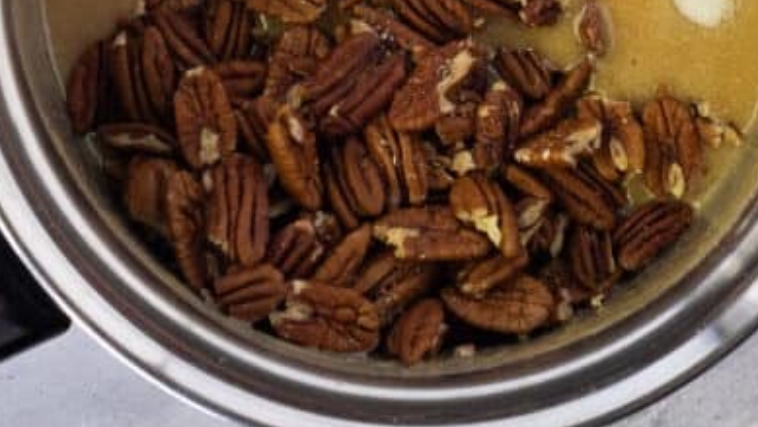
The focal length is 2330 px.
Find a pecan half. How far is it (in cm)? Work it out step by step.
Location: (429, 234)
Edges: (373, 225), (490, 246)
Span in pixels = sqrt((490 - 373)^2 + (246 - 225)^2) = 119 px
True span ≈ 3.0 cm
Distance from the camera = focal length * true span / span in pixels = 2330 * 3.0 / 119 = 58.7 cm
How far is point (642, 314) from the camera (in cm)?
58.0
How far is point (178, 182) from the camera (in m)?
0.574
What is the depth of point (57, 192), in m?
0.560
